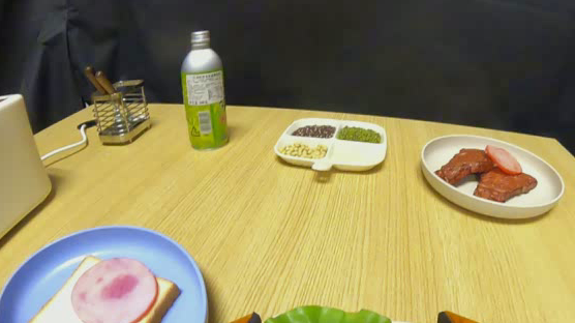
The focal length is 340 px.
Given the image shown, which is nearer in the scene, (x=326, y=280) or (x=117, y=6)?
(x=326, y=280)

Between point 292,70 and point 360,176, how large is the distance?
41.2 cm

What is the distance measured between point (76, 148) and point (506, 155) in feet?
2.354

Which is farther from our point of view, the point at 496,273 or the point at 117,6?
the point at 117,6

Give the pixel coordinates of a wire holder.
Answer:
(121, 110)

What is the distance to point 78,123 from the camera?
685mm

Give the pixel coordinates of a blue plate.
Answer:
[38, 289]

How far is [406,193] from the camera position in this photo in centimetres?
39.0

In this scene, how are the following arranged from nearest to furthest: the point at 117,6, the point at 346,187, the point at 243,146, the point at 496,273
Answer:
1. the point at 496,273
2. the point at 346,187
3. the point at 243,146
4. the point at 117,6

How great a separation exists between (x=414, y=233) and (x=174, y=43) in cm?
81.4

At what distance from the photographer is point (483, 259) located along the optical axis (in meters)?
0.269

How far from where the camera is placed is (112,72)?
3.341 ft

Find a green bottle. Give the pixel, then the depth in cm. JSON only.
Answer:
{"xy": [204, 91], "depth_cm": 47.7}

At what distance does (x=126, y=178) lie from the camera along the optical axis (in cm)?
44.6

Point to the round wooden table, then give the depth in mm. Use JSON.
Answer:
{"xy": [343, 232], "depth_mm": 326}

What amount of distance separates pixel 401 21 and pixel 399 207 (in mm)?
467

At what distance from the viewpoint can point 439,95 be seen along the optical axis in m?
0.647

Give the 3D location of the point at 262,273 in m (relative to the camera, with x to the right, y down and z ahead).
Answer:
(-0.025, 0.110, 0.279)

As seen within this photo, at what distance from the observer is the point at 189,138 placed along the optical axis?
21.01 inches

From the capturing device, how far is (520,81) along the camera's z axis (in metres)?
0.566

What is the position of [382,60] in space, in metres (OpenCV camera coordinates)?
(0.187, -0.244, 0.658)
